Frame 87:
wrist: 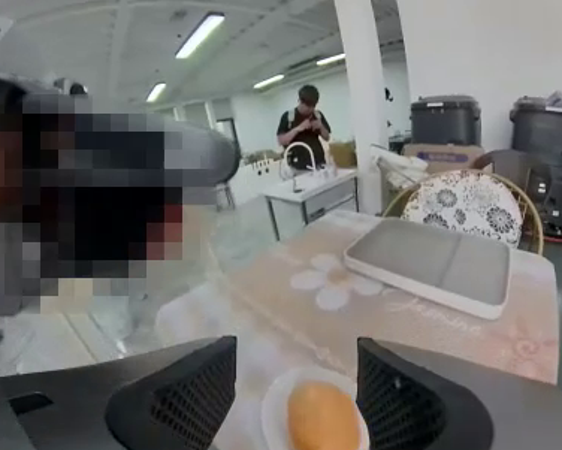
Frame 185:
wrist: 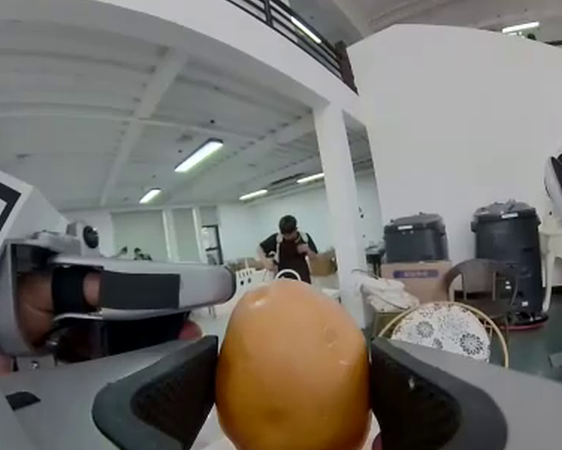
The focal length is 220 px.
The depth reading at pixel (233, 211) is five hundred thirty-two centimetres.
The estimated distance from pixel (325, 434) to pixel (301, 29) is three hundred forty centimetres.
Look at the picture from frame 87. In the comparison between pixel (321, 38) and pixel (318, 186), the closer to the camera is pixel (318, 186).
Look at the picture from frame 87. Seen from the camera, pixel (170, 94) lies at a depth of four hundred thirty-seven centimetres.
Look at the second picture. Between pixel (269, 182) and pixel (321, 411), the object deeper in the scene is pixel (269, 182).
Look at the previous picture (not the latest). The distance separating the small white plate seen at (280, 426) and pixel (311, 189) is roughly one hundred forty-eight centimetres.
